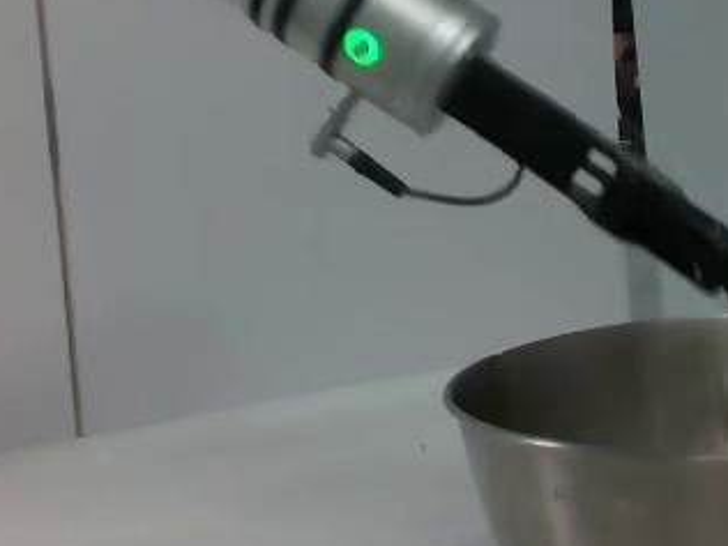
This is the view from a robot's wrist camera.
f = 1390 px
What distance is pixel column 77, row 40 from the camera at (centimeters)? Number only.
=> 86.3
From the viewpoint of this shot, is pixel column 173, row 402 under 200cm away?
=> yep
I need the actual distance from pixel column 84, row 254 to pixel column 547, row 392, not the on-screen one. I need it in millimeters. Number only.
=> 433
